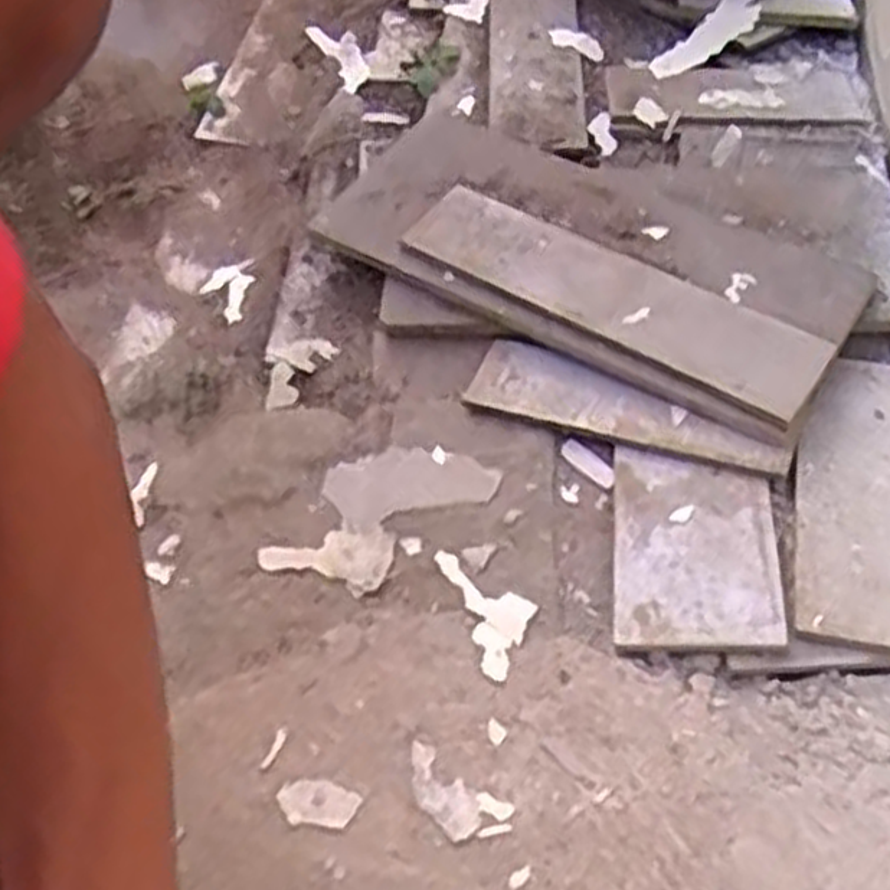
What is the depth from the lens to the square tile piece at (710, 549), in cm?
59.2
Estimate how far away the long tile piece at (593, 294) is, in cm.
68.9
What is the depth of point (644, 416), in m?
0.646
